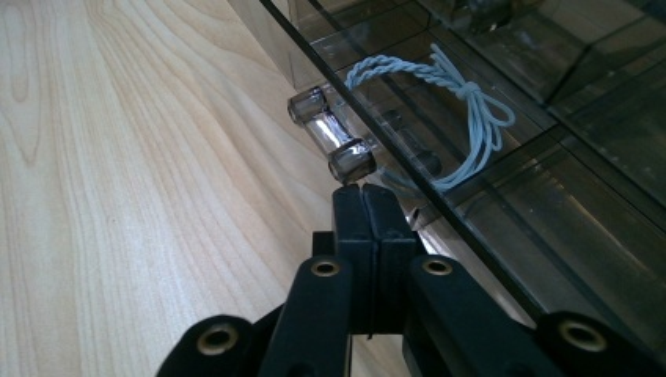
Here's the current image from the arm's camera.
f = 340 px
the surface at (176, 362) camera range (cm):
5.0
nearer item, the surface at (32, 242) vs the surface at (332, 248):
surface at (332, 248)
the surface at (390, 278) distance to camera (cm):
7.5
